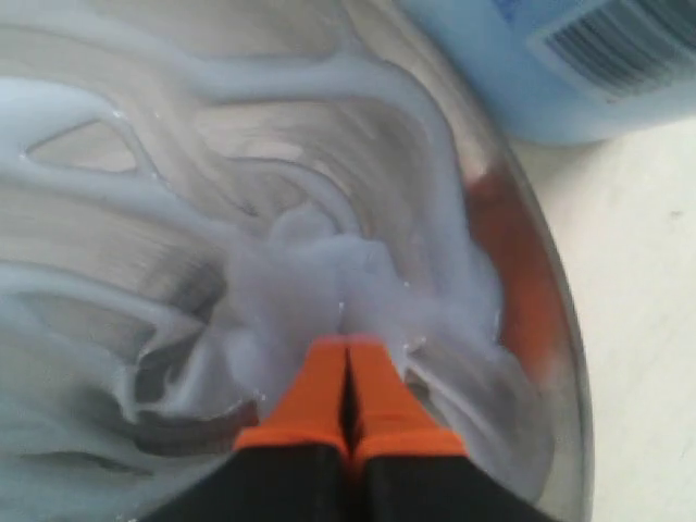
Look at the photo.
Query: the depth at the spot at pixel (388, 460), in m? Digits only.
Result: 0.073
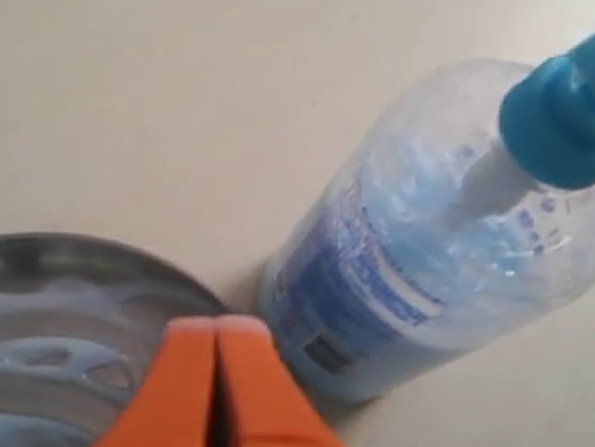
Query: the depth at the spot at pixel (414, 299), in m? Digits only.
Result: 0.266
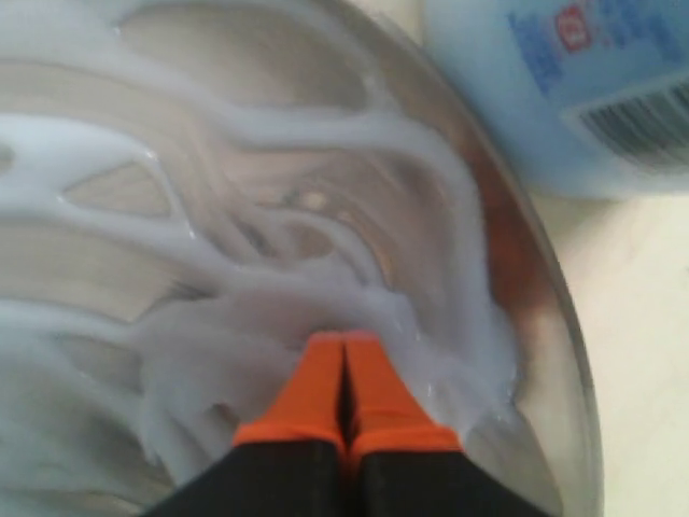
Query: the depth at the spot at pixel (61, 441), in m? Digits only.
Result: 0.111
